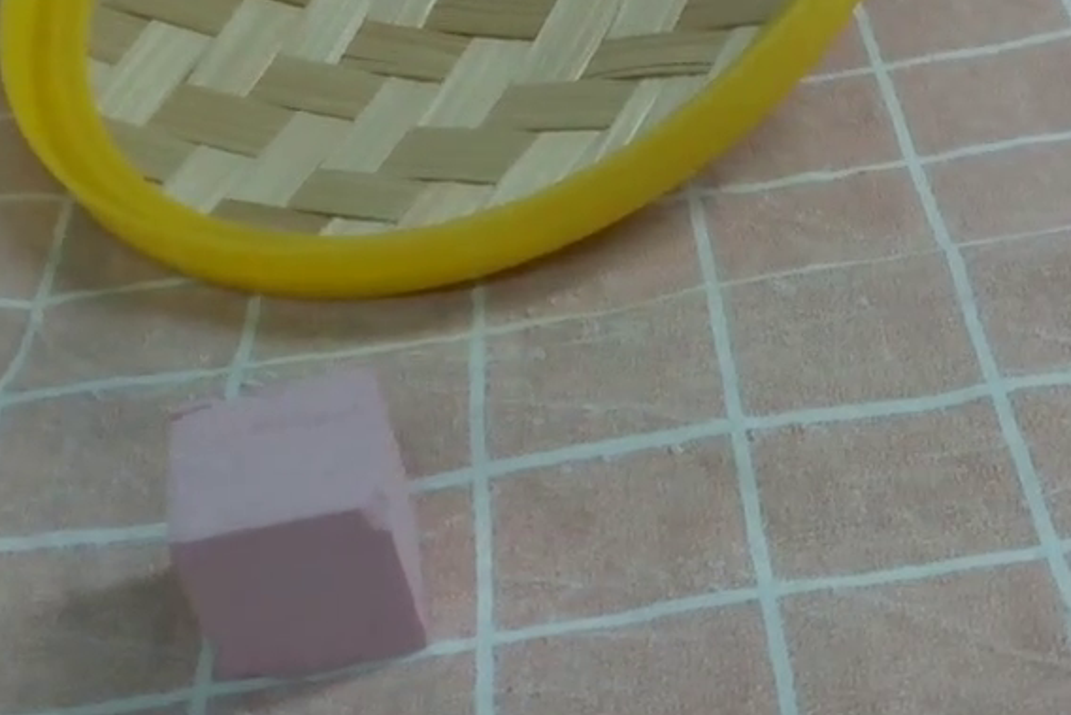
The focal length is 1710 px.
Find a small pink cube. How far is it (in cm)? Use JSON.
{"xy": [291, 497], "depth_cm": 26.5}
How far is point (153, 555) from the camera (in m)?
0.31
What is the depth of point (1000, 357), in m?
0.32
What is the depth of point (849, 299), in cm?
33.4
